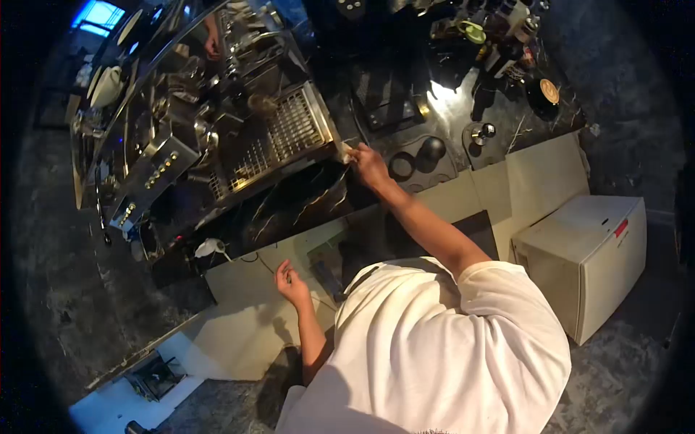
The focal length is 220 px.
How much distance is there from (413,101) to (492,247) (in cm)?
133.5

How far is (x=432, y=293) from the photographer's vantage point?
1.197 ft

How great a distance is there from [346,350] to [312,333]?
9.11 inches

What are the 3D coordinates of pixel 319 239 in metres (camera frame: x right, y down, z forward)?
(-0.244, 0.136, 1.616)

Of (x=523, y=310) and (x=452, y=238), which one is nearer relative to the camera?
(x=523, y=310)

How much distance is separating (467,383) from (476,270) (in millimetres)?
201

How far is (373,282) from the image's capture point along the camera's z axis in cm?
47.6

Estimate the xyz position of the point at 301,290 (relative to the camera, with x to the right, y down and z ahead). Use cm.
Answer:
(-12.7, 17.2, 52.0)

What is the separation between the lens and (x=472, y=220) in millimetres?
1493

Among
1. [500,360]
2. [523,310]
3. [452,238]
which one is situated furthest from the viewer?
[452,238]

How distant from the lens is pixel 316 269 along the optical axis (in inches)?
66.16

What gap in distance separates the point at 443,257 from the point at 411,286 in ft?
0.279

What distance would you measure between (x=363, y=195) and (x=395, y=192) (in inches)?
5.43

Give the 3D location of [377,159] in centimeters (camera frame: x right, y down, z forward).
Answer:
(6.0, -15.1, 53.2)

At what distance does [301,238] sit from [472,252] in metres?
1.417

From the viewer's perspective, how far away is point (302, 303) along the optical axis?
1.650 feet

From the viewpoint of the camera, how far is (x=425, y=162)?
1.874ft

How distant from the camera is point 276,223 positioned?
664mm

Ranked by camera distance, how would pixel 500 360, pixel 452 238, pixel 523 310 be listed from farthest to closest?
pixel 452 238, pixel 523 310, pixel 500 360

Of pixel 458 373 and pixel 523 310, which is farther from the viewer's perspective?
pixel 523 310

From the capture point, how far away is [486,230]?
1432 millimetres

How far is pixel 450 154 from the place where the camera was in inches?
22.43
